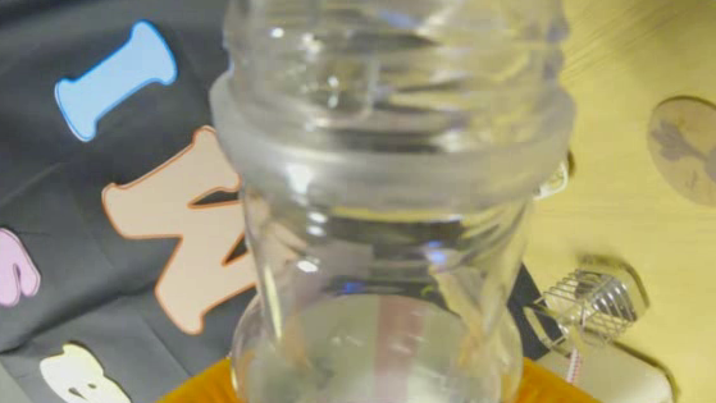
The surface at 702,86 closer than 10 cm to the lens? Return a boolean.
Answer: false
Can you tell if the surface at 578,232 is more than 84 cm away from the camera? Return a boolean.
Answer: false
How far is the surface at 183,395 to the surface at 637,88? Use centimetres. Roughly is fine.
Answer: about 36 cm
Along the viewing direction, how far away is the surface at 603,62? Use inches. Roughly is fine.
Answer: about 11 in
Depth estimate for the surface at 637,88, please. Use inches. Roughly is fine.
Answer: about 11 in
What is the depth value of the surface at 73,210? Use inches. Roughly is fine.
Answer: about 29 in
